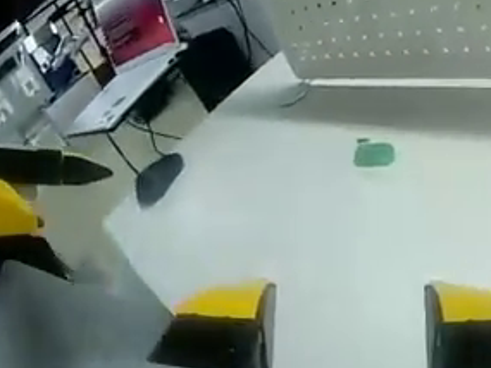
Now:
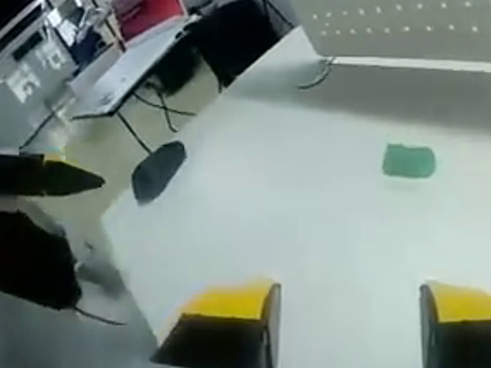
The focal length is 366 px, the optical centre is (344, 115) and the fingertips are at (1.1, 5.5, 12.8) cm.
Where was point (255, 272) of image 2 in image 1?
[251, 273]
